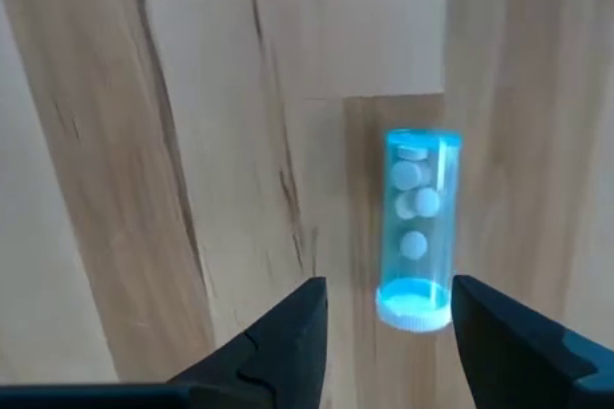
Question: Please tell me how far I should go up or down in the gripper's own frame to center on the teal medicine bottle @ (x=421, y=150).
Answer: 2.9 cm up

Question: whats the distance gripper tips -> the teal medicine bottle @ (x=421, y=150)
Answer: about 4.7 cm

